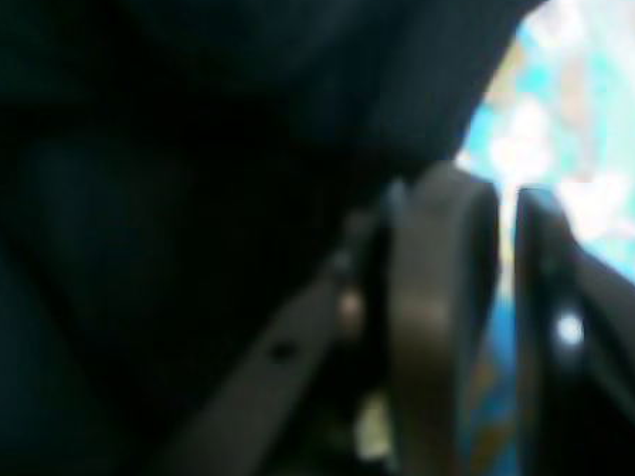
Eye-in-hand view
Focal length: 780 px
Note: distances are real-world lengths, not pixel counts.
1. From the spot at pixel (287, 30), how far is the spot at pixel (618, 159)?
It's about 6.9 centimetres.
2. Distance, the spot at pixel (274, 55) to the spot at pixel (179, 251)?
Estimated: 4.1 centimetres.
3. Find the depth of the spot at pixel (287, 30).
Estimated at 14.5 centimetres.
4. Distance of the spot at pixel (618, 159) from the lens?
15.1 centimetres, roughly.
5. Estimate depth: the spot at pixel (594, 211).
I'd estimate 15.1 centimetres.
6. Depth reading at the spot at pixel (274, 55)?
It's about 14.5 centimetres away.
